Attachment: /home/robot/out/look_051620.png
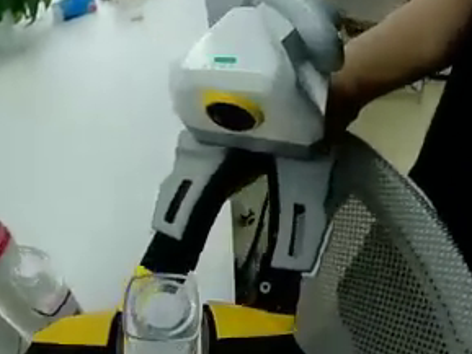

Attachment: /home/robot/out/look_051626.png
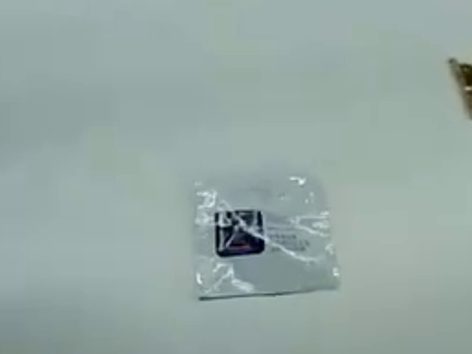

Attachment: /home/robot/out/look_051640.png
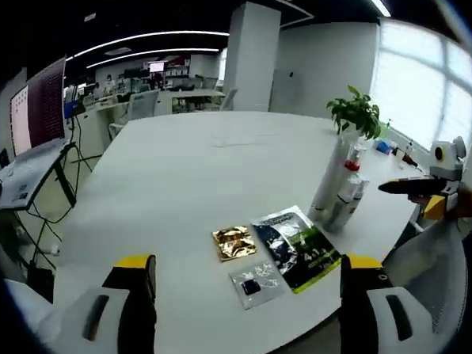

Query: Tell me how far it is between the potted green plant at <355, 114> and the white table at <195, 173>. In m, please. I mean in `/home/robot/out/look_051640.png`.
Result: Around 0.930 meters.
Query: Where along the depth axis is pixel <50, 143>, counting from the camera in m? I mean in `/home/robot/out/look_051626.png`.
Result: The camera is 0.218 meters from pixel <50, 143>.
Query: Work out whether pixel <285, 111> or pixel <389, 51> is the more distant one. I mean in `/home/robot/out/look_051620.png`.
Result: Pixel <389, 51>, by depth.
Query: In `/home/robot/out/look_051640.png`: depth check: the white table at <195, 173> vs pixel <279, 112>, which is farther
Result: Pixel <279, 112>, by depth.
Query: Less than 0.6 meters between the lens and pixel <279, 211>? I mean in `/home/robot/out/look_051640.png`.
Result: Yes.
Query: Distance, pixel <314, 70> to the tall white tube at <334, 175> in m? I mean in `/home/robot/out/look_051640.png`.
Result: Straight line: 3.264 meters.
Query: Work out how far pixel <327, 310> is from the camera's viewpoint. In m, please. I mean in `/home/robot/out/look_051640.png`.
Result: The camera is 0.159 meters from pixel <327, 310>.
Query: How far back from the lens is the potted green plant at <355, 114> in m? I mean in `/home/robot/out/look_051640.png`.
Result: Approximately 0.746 meters.
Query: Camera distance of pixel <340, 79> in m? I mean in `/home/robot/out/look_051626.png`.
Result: It's roughly 0.242 meters from the lens.
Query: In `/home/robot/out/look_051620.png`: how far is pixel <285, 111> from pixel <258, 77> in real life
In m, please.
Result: Roughly 0.020 meters in a straight line.
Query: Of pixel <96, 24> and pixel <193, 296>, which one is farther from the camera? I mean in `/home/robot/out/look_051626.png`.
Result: Pixel <96, 24>, by depth.
